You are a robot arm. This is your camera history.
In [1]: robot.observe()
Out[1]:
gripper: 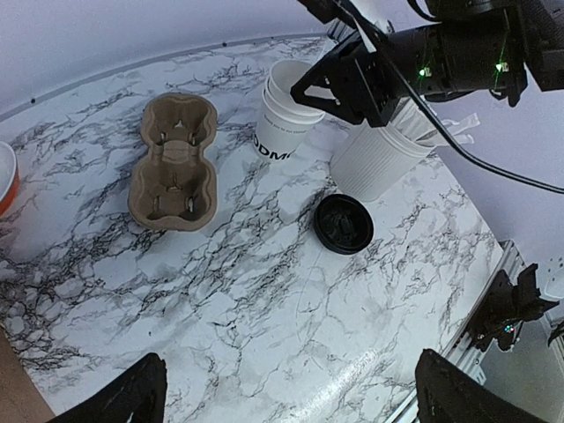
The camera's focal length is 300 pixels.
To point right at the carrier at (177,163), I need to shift 14 centimetres to the left and 0 centimetres up.
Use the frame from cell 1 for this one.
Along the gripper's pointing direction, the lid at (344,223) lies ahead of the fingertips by 33 centimetres.
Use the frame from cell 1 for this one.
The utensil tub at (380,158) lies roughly 34 centimetres from the fingertips.
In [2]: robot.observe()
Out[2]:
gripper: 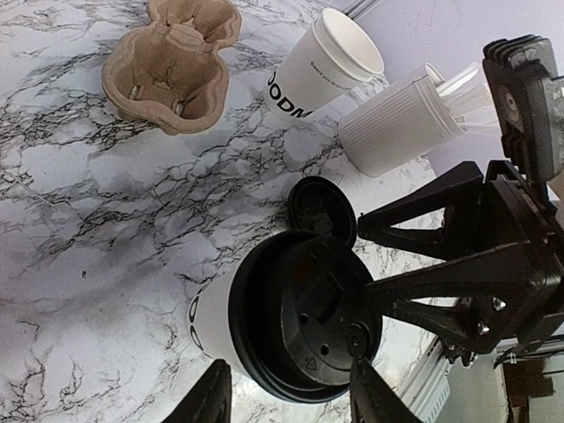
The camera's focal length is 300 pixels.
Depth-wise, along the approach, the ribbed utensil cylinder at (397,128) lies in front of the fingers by 29 centimetres.
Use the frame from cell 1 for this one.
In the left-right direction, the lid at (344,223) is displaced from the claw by 8 centimetres to the right.
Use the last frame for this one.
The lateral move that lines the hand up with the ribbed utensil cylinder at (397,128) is 13 centimetres to the right.
